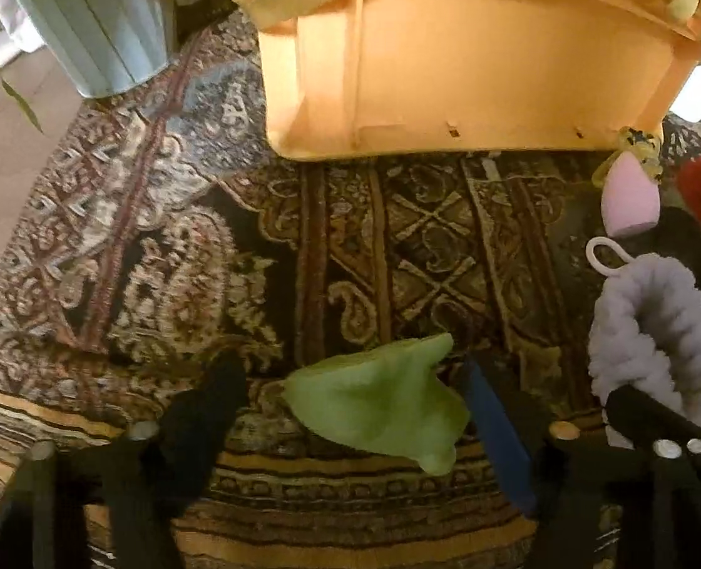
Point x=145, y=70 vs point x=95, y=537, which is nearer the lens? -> point x=95, y=537
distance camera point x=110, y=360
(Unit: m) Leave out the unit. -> 0.15
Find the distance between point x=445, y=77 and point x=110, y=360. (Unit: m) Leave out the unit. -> 0.21
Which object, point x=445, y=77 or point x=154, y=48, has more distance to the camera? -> point x=154, y=48
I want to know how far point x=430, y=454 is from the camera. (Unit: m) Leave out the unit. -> 0.11
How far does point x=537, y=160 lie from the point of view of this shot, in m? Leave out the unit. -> 0.21
